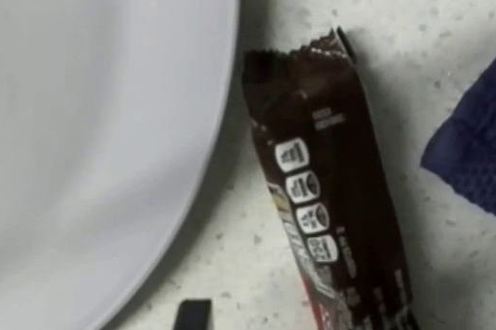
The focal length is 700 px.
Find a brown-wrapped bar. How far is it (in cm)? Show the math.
Pixel: (354, 272)
Opposite edges: (299, 275), (404, 248)
Size in the image = √((404 - 299)² + (275 - 248)²) = 108 px
Actual size ≈ 2.9 cm
Depth = focal length × actual size / size in the image = 700 × 2.9 / 108 = 18.8 cm
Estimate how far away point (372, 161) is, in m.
0.179
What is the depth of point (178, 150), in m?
0.187
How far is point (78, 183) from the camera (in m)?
0.200
